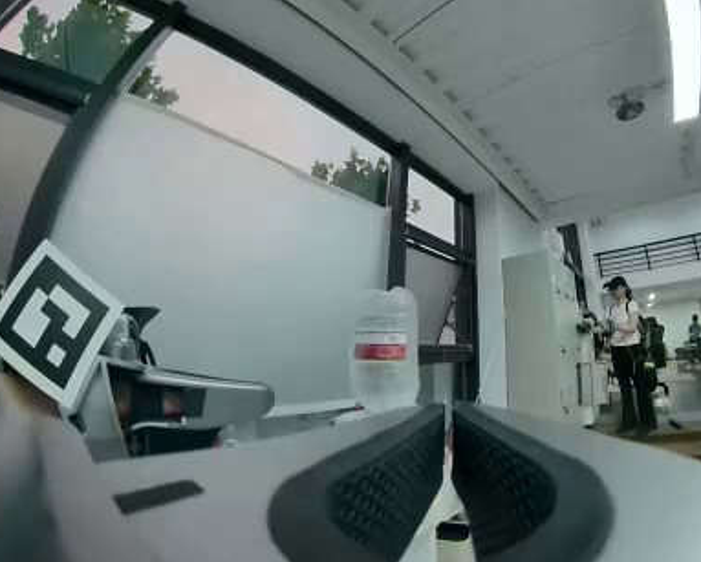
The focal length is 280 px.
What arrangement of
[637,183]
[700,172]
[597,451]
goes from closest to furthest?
[597,451] < [700,172] < [637,183]

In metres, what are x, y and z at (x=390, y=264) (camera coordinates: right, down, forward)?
(0.244, -0.101, 1.712)

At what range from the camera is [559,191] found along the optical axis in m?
2.431

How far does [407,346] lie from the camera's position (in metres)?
0.959

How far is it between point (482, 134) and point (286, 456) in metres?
2.552

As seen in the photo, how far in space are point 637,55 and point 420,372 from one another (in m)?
2.777

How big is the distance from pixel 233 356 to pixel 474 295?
183.3 centimetres

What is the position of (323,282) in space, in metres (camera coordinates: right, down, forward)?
(-0.144, 0.010, 1.501)

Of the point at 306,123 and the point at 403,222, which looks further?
the point at 403,222

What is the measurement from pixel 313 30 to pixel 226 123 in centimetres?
65.0

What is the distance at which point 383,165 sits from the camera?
1.902 meters

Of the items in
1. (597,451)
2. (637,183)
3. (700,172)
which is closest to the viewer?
(597,451)

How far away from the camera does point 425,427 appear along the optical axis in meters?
0.094

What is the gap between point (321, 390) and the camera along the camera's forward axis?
1.411 meters

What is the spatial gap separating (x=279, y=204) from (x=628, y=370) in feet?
10.094

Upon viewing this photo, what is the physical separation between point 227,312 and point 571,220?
136.69 inches

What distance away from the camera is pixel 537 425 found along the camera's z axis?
7.4cm

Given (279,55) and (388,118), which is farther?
(388,118)

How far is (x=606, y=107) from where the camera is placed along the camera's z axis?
1240 millimetres

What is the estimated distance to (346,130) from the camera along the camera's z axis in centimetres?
173.3

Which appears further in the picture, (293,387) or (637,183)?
(637,183)

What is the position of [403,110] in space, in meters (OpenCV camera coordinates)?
(0.289, -1.137, 1.647)

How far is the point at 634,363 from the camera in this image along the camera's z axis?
1.559 metres
